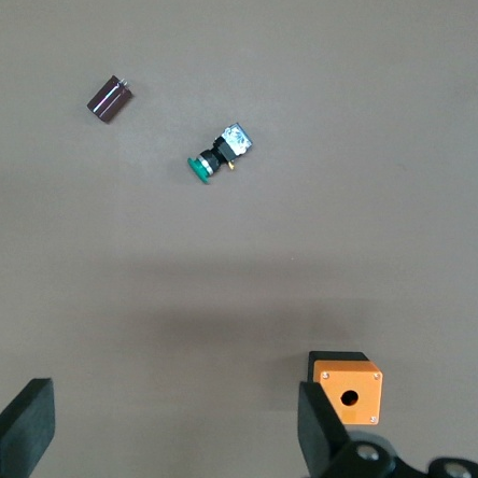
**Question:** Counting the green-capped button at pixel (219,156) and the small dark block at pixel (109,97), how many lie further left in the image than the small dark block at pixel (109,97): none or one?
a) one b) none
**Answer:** b) none

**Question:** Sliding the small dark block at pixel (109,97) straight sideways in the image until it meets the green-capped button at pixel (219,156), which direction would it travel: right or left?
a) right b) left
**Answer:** a) right

